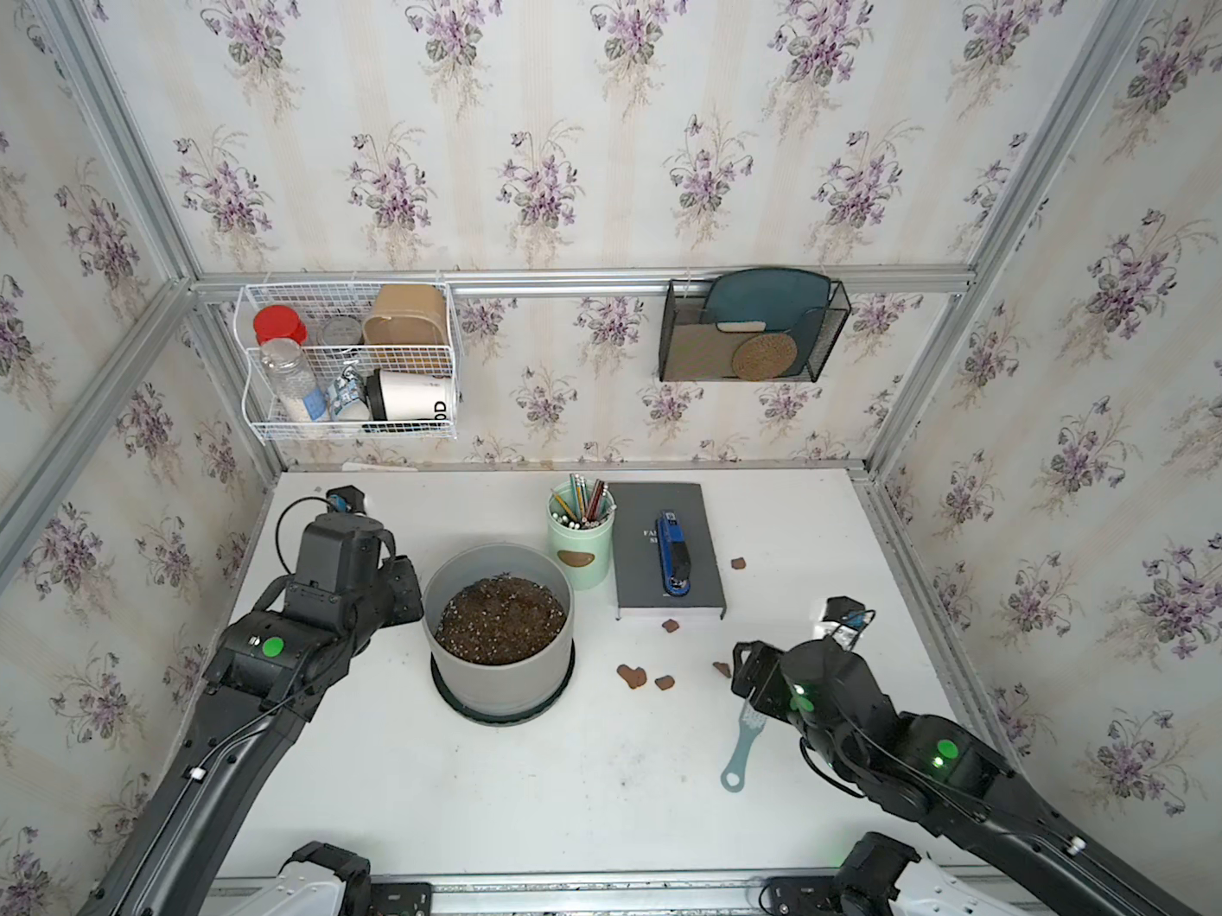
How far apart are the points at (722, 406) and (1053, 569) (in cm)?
56.4
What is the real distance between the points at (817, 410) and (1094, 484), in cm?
45.1
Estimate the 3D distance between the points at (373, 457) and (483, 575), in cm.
45.2
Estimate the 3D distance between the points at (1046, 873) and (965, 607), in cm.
67.6
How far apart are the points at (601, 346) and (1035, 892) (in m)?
0.892
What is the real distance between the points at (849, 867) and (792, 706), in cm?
19.9
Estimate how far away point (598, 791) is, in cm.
84.4
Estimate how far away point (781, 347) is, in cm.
97.8
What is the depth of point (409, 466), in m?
1.254
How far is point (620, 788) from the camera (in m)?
0.850
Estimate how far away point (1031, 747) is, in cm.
90.2
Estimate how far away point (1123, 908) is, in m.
0.434
